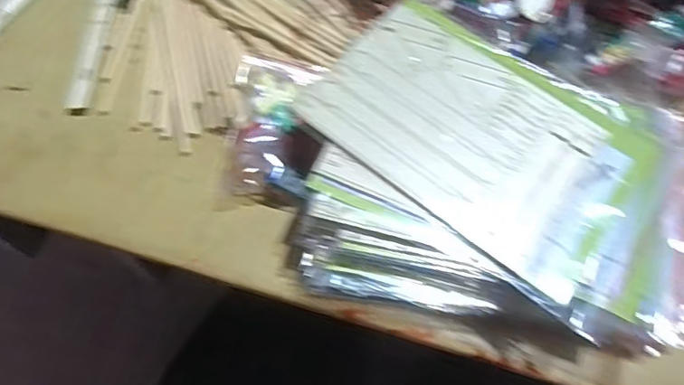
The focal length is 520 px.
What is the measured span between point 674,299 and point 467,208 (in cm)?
13.8

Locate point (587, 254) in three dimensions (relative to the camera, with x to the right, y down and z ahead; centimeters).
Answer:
(15.0, 3.8, 32.1)

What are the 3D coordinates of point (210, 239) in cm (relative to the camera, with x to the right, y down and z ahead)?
(-9.2, 3.3, 36.7)

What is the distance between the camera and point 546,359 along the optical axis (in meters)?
0.345

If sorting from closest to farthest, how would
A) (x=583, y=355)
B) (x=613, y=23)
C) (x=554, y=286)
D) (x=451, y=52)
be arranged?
(x=554, y=286)
(x=583, y=355)
(x=451, y=52)
(x=613, y=23)

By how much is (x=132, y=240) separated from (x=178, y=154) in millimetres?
72

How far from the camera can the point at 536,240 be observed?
319 millimetres

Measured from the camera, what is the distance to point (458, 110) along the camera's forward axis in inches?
14.11

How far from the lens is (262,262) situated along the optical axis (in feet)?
1.204

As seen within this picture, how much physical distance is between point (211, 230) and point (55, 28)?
22.8 centimetres

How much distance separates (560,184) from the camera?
13.27 inches

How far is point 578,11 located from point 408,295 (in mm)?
274

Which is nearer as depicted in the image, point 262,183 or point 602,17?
point 262,183

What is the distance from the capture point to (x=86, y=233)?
0.370m

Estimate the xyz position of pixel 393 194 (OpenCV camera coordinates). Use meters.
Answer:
(0.032, 0.001, 0.331)

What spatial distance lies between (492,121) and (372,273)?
131 millimetres

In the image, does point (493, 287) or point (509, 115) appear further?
point (509, 115)

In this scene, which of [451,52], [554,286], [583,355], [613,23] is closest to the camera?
[554,286]

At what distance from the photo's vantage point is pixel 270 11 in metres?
0.433

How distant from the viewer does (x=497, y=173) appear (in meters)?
0.337

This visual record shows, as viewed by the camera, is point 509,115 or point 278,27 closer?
point 509,115

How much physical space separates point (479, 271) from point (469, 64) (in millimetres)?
152

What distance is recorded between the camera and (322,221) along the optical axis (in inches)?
12.88
